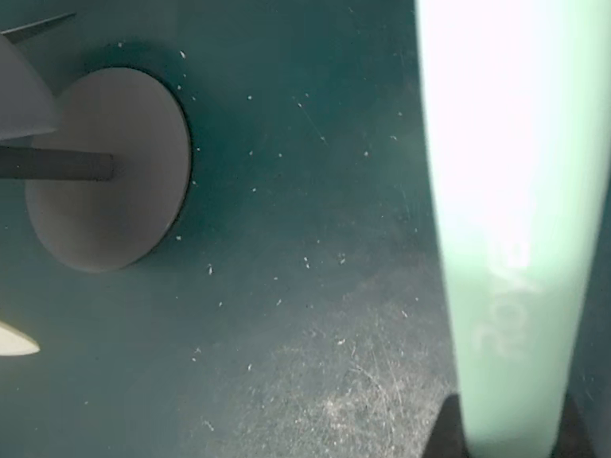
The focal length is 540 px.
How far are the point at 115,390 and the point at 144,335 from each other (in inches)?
1.57

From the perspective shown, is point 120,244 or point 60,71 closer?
point 120,244

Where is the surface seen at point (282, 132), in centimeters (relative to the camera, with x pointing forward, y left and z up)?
(40.6, 1.4, 6.5)

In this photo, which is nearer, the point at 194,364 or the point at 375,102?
the point at 375,102

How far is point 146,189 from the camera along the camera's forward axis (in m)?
0.460

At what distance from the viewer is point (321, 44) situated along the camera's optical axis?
0.391 meters

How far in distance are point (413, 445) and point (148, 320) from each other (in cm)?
21.0

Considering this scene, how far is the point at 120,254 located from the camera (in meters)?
0.471

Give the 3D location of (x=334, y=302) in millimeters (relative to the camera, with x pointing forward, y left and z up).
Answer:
(385, -23, -44)

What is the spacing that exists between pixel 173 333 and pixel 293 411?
104 millimetres

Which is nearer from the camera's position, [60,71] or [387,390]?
[387,390]

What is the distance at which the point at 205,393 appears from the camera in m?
0.435

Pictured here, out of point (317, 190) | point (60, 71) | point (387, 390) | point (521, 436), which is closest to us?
point (521, 436)

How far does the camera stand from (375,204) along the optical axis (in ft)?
1.212

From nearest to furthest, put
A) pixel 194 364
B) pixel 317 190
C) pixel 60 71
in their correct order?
pixel 317 190
pixel 194 364
pixel 60 71

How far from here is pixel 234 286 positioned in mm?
425

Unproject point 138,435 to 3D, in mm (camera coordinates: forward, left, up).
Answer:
(463, 101, -126)

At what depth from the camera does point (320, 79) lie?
391 mm

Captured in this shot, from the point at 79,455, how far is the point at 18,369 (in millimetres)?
80

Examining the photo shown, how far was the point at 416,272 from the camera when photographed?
0.354 metres

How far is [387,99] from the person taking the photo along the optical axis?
0.364 m

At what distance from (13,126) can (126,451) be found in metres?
0.225

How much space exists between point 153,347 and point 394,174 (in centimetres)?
20.9
